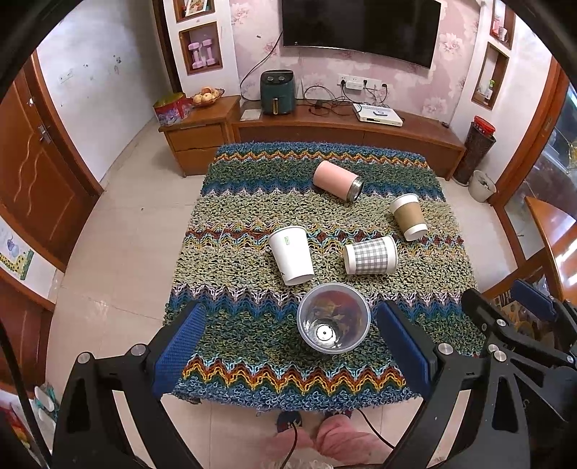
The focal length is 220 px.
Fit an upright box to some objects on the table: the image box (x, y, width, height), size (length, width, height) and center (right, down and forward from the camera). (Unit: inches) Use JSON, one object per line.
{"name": "gray checkered paper cup", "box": [343, 236, 55, 39], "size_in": [3.6, 2.1, 2.7], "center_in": [5.4, 1.9, 14.6]}
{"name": "clear plastic cup", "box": [297, 282, 73, 72], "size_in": [3.7, 3.1, 4.1], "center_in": [2.4, 5.0, 11.9]}
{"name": "white paper cup", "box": [268, 226, 46, 60], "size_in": [3.5, 2.4, 2.7], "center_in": [0.4, 1.8, 14.9]}
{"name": "brown and white cup", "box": [390, 194, 38, 47], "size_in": [3.2, 2.2, 2.7], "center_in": [9.8, -1.2, 16.5]}
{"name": "pink thermos bottle", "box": [313, 161, 51, 41], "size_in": [4.2, 2.0, 2.4], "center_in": [4.3, -4.3, 19.0]}

